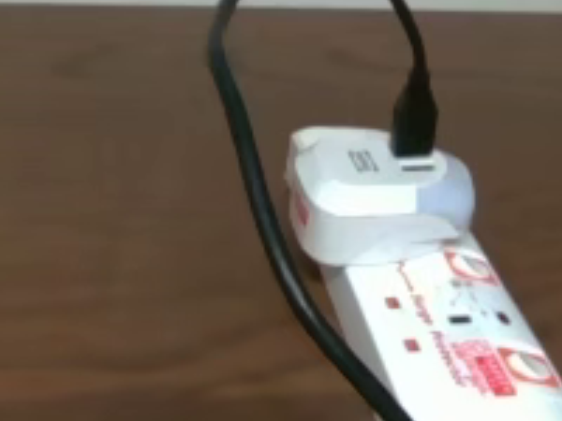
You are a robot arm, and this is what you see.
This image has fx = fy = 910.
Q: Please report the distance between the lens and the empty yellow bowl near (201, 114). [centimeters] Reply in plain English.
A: I can't see the empty yellow bowl here.
